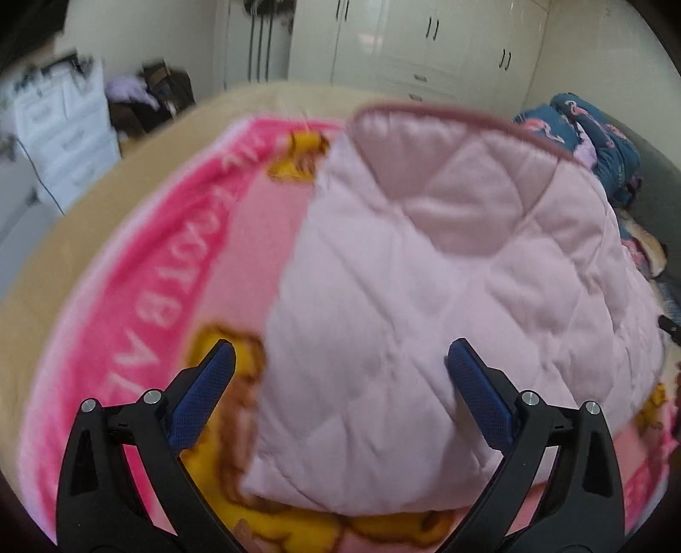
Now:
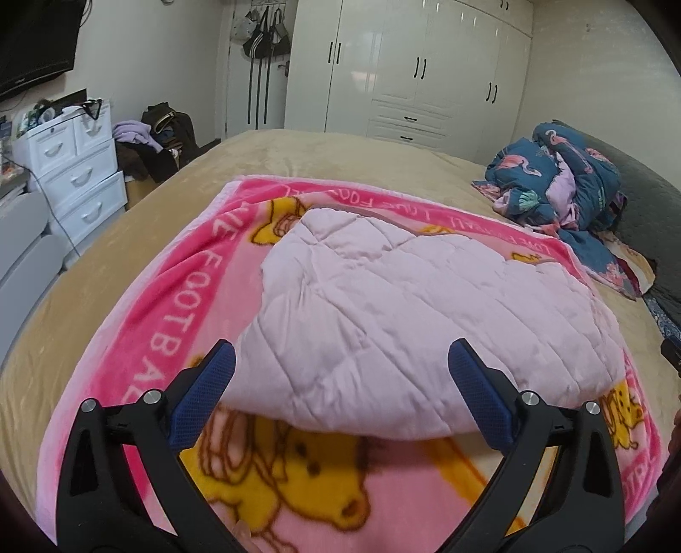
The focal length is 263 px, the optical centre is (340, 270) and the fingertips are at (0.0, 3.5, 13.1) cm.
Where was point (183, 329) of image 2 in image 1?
[184, 288]
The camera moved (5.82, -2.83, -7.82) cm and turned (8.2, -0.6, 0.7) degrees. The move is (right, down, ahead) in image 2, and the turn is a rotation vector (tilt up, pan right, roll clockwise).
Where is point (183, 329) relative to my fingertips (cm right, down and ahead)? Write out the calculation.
Same point in image 1: (184, 288)
Lens distortion: too large to triangulate
Depth: about 28.3 cm
Right of the camera: about -19.8 cm
Down from the camera: about 7.4 cm
From the fingertips = (right, down, depth) - fingertips = (-19.8, 7.4, 28.3) - (0.0, 3.5, 13.1) = (-19.8, 3.9, 15.2) cm
Between the fingers? no
